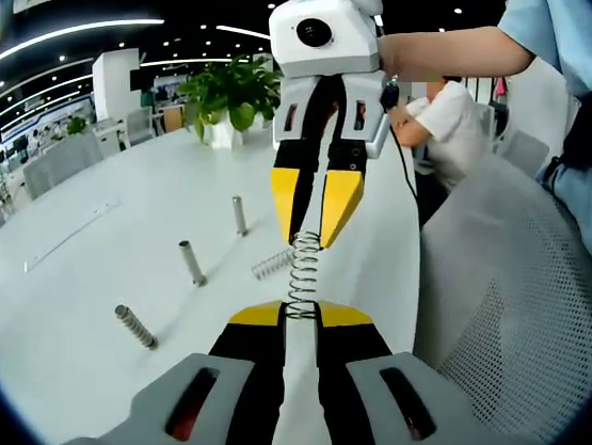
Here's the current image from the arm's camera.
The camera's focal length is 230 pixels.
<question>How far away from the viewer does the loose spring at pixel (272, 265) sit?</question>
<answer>about 10.1 in</answer>
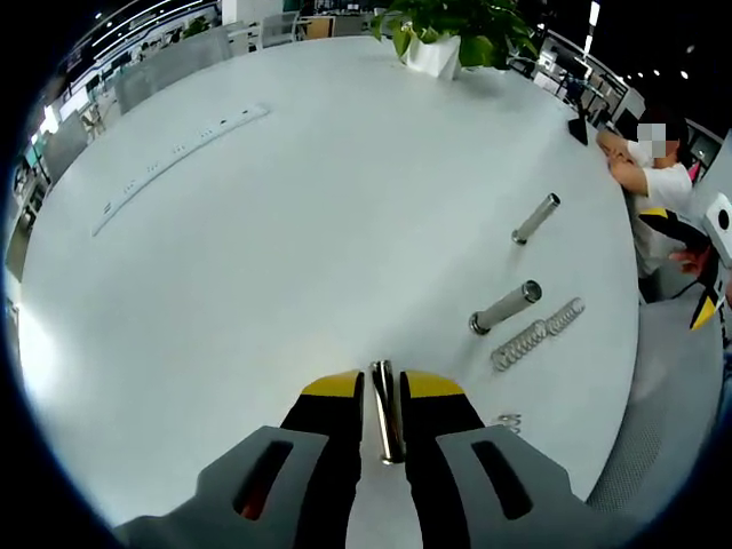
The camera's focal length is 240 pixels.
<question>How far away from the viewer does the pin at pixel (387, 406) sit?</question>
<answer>about 4.5 in</answer>
